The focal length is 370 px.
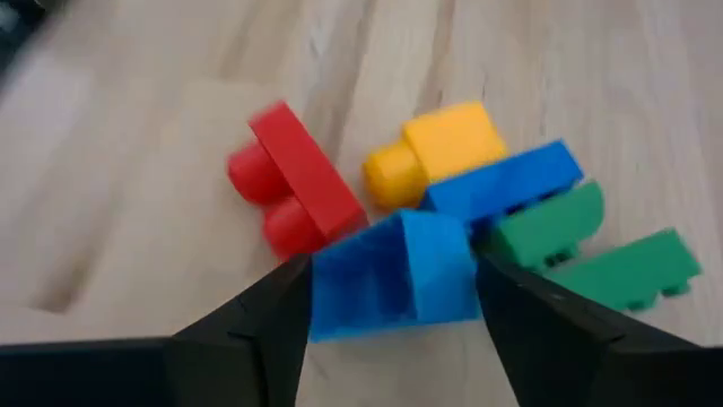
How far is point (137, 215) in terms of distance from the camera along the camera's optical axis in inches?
6.65

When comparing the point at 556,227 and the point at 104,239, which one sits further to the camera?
the point at 104,239

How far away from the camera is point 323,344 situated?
0.150 metres

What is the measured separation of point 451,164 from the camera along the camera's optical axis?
0.152 metres

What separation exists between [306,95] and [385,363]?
13.8 cm

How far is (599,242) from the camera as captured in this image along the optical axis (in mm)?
170

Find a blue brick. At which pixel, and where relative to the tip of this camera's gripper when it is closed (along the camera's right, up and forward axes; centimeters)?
(395,271), offset (-0.1, -0.1, 0.0)

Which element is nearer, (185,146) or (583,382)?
(583,382)

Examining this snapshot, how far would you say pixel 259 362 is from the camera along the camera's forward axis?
64 millimetres

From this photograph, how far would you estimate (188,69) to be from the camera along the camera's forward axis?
0.201 meters

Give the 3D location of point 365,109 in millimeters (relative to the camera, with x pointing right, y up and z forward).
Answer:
(2, 51, 195)

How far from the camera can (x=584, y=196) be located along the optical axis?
5.68 inches

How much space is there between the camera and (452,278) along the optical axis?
11.0cm

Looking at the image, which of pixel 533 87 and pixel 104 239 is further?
pixel 533 87

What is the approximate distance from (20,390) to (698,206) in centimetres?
24.6

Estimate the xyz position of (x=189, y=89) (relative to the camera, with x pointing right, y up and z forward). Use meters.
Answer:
(-0.093, 0.062, 0.196)

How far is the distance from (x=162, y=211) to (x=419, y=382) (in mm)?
137

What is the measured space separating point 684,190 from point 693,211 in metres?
0.012
